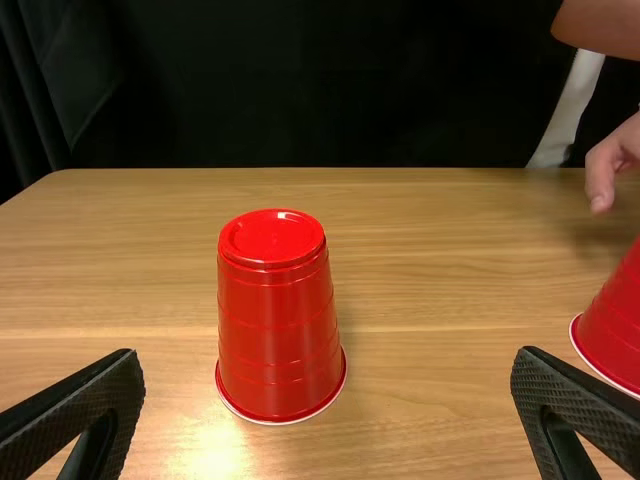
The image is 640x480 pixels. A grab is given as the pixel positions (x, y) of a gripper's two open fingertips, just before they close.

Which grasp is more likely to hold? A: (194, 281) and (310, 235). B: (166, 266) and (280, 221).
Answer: A

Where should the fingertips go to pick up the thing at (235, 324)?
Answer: [[212, 315], [333, 254]]

